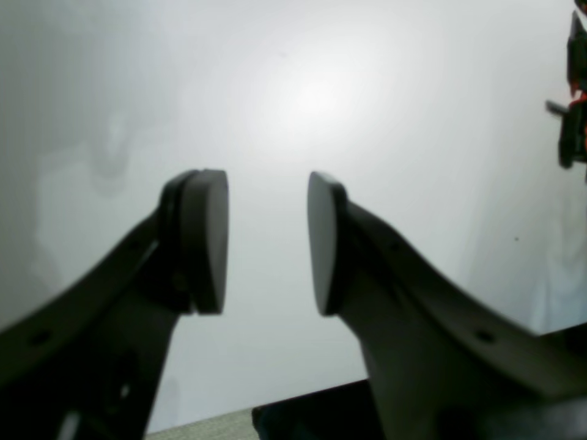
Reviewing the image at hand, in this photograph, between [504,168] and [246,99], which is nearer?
[246,99]

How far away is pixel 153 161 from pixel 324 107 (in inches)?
5.88

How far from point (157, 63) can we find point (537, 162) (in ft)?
1.630

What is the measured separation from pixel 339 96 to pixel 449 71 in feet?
0.556

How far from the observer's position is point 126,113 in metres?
0.197

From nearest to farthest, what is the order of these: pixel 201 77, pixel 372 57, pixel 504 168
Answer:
1. pixel 201 77
2. pixel 372 57
3. pixel 504 168

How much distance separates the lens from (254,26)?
0.250m

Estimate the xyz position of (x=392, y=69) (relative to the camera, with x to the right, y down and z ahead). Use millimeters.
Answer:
(95, -146, 332)

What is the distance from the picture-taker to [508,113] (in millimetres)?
444

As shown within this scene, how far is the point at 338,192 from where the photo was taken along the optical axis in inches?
3.71

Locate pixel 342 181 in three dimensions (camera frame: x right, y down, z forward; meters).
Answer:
(0.041, -0.033, 0.290)

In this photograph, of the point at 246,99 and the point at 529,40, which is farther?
the point at 529,40

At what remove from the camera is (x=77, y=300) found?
0.061 metres

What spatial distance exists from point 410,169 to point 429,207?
1.78 inches

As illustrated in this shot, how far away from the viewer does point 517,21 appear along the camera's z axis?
472 millimetres

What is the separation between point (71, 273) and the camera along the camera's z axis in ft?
0.584

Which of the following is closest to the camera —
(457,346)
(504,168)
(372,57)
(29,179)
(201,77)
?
(457,346)

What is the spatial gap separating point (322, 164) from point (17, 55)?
209 millimetres

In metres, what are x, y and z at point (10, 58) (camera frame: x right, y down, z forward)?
(-0.151, -0.087, 0.166)

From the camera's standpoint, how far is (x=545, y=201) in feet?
1.587

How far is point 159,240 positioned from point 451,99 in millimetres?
389

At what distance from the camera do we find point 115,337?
6.3 cm

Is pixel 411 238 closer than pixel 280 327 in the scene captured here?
No
